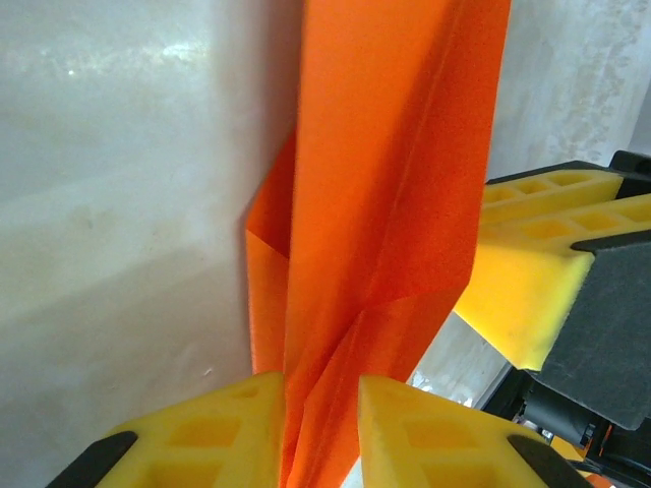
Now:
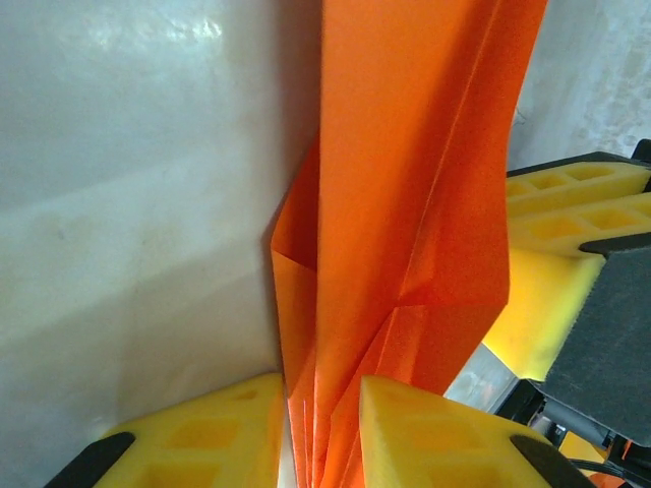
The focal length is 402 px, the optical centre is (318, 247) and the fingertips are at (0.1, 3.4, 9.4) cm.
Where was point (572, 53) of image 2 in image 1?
[522, 76]
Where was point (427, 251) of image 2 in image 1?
[396, 247]
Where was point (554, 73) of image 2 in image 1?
[507, 93]
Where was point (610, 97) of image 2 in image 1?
[566, 115]
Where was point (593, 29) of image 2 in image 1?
[540, 56]
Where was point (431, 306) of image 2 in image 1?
[400, 296]
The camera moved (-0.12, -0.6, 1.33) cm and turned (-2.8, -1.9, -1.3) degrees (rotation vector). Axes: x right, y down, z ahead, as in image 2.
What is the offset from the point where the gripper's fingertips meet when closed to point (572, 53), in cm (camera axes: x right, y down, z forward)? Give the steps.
Match in image 1: (522, 76)
Lens distortion: small
Without the rotation = (522, 76) rotated by (2.8, 1.9, 1.3) degrees = (548, 54)
Disparity in x = 548 - 572 = -24 px
Pixels from centre = 548 - 318 = 230 px
Depth = (focal length * move right - pixels from centre * move ahead) / disparity = (402 * (-0.12) - 230 * 1.33) / (-24) = (-48.24 - 305.9) / (-24) = -354.14 / (-24) = 14.8 cm
Right of the camera ~ 9.5 cm
Down from the camera ~ -7.3 cm
From the fingertips = (right, down, depth) - fingertips = (9.5, -7.3, 14.8) - (0.1, 3.4, 9.4) = (9.4, -10.7, 5.4) cm
Would the fingertips close on that exact spot? no
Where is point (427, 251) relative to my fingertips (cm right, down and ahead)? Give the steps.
Match in image 1: (396, 247)
Lens distortion: small
Without the rotation = (396, 247) rotated by (2.8, 1.9, 1.3) degrees = (410, 229)
Disparity in y = 229 - 251 = -22 px
Pixels from centre = 229 - 247 = -18 px
Depth = (focal length * move down - pixels from centre * move ahead) / disparity = (402 * (-0.6) - (-18) * 1.33) / (-22) = (-241.2 - (-23.94)) / (-22) = -217.26 / (-22) = 9.9 cm
Right of the camera = (x - centre x) * depth / focal length = (427 - 318) * 9.9 / 402 = 2.7 cm
Down from the camera = (y - centre y) * depth / focal length = (251 - 247) * 9.9 / 402 = 0.1 cm
From the fingertips = (right, down, depth) - fingertips = (2.7, 0.1, 9.9) - (0.1, 3.4, 9.4) = (2.6, -3.3, 0.5) cm
Would the fingertips close on that exact spot? no
